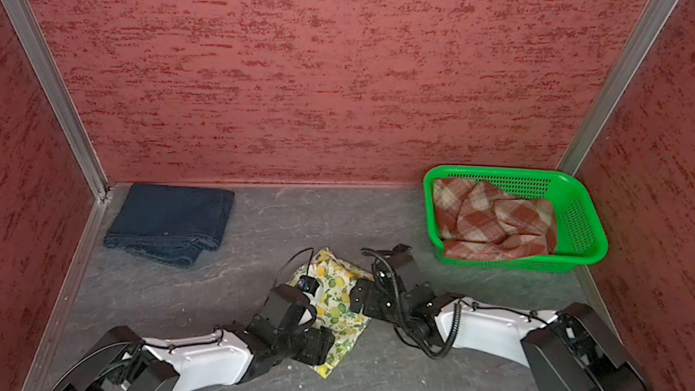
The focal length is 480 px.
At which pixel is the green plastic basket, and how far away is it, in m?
(580, 235), 1.086 m
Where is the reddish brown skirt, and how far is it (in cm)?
(474, 221), 111.2 cm
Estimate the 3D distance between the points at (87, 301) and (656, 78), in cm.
124.2
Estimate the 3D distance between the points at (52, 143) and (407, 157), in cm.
83.0
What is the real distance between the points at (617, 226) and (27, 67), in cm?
129.4
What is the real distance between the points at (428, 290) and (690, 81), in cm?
61.3
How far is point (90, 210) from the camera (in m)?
1.241
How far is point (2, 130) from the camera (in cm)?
87.7
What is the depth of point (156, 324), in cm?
98.3
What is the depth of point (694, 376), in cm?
83.4
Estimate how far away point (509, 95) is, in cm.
106.5
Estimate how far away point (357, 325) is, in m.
0.973
